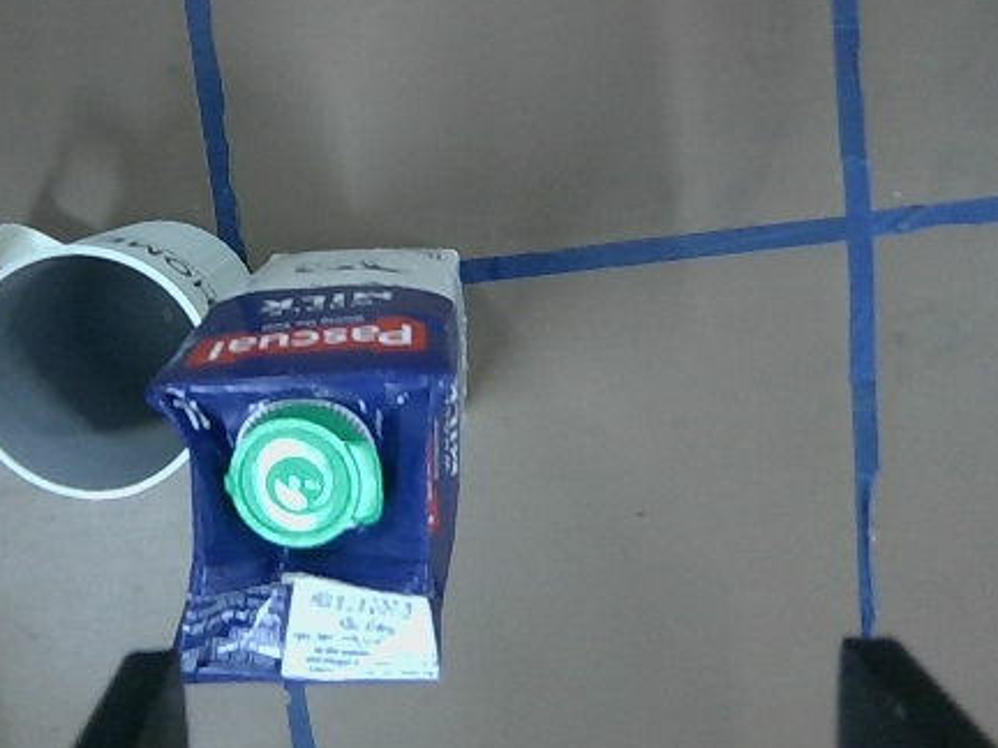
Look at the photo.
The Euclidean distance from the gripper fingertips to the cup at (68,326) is 30 cm.
